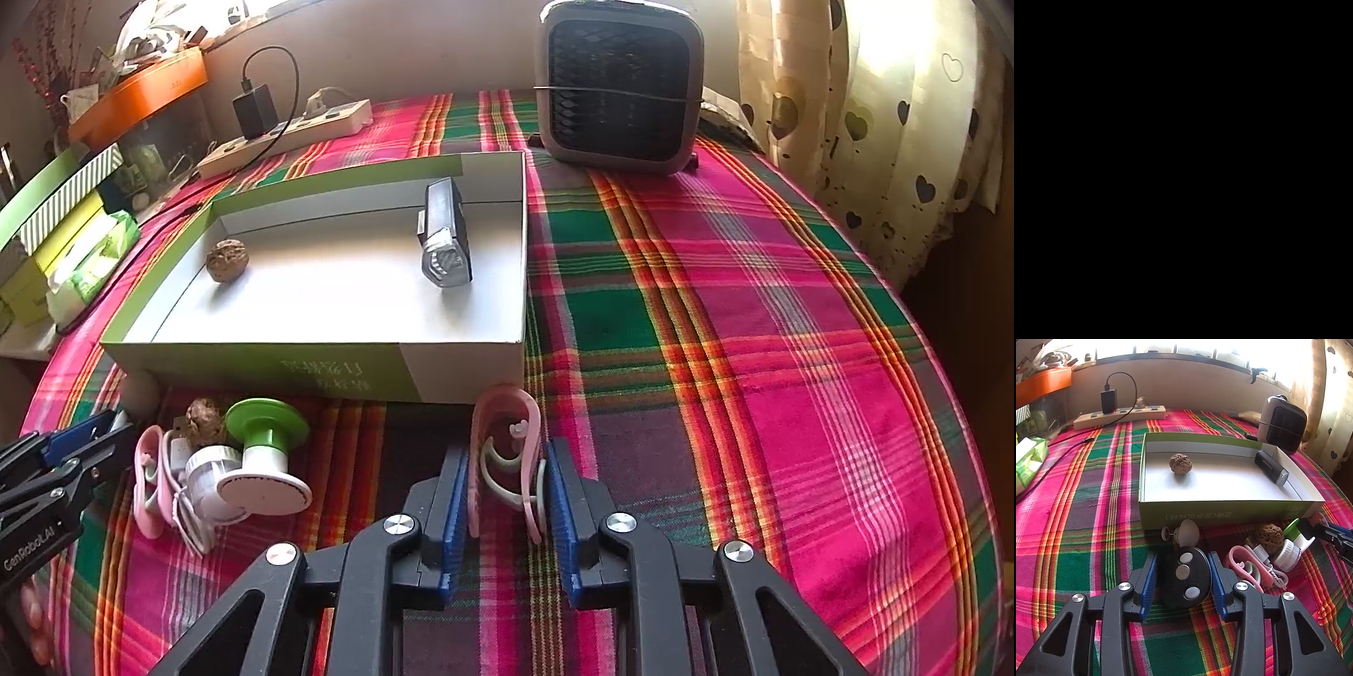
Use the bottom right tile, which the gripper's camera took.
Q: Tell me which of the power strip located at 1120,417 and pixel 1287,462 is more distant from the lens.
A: Farther: the power strip located at 1120,417
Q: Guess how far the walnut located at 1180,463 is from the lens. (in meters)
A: Close to 0.187 meters.
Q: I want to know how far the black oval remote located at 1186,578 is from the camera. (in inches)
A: 3.7 inches or so.
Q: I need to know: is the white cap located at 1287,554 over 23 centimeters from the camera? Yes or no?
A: no
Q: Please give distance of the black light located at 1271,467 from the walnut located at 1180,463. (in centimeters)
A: That's roughly 14.5 centimeters.
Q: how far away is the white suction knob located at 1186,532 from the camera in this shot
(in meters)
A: Looks like 0.122 meters.
